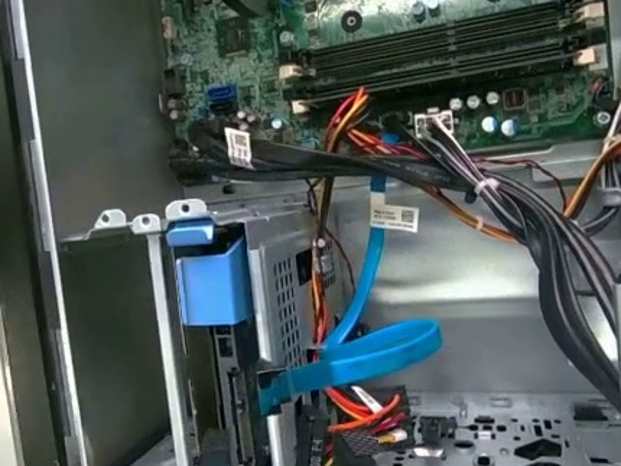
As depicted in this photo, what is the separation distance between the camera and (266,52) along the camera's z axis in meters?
0.340

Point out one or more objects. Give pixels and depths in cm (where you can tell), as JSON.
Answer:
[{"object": "blue data cable", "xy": [367, 280]}, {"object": "paper tag", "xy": [399, 215], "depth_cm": 28.8}]

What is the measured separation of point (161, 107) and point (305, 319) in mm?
163

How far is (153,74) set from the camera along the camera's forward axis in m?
0.343

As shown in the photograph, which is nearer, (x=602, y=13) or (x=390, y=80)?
(x=602, y=13)

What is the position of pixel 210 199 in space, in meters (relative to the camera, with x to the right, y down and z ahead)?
(-0.066, -0.022, 0.370)

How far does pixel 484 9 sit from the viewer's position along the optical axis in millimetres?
307

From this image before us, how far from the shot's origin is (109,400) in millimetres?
263

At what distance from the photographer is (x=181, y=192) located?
368mm

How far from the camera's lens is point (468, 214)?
0.312 meters

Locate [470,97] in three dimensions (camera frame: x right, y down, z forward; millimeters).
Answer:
(81, -69, 302)

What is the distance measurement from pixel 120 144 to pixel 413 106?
15.8 centimetres

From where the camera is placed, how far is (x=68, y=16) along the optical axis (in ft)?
0.822

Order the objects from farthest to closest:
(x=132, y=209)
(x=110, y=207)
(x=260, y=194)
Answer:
(x=260, y=194) > (x=132, y=209) > (x=110, y=207)

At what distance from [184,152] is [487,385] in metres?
0.221

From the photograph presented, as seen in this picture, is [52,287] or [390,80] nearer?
[52,287]

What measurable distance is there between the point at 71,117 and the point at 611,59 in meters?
0.259

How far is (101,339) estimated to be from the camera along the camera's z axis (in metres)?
0.263
